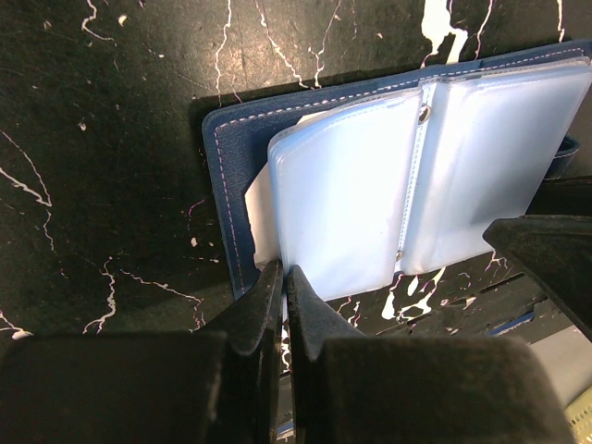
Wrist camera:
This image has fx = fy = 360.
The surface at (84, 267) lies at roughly 12.1 cm from the camera.
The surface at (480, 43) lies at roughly 12.9 cm from the camera.
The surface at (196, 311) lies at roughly 15.4 cm from the camera.
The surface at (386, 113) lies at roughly 12.0 cm from the camera.
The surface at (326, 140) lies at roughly 11.6 cm from the camera.
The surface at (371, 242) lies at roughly 15.3 cm from the camera.
